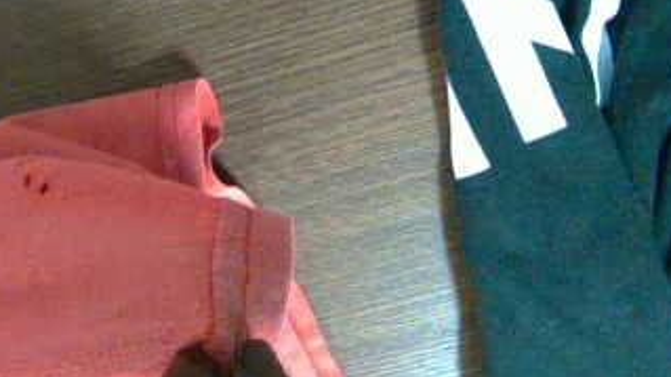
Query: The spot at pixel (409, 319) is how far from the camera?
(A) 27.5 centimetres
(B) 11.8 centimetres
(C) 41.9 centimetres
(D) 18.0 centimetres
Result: (A) 27.5 centimetres
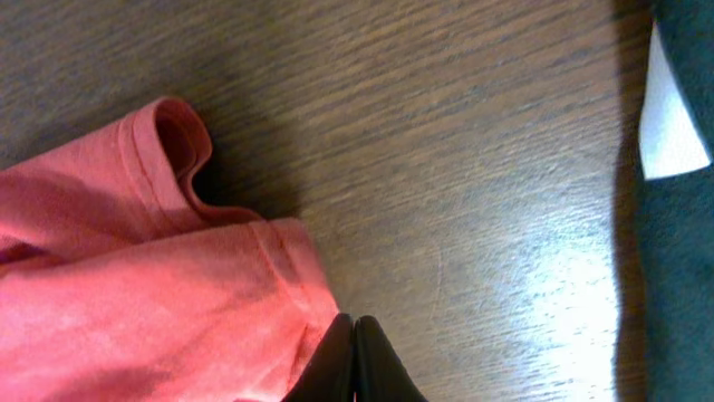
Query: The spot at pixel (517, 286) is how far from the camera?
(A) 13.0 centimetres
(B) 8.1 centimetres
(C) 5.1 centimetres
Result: (A) 13.0 centimetres
